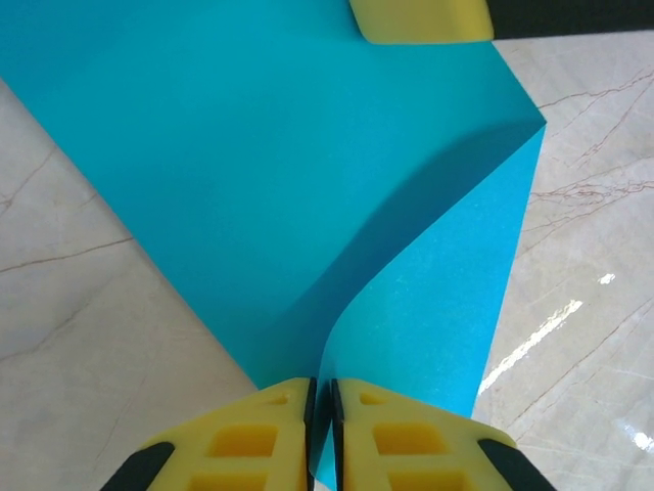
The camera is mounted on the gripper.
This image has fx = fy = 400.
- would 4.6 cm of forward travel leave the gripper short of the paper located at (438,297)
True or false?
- false
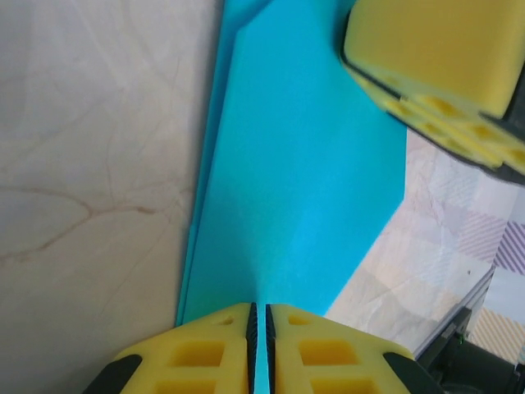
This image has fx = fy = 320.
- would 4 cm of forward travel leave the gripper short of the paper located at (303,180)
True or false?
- false
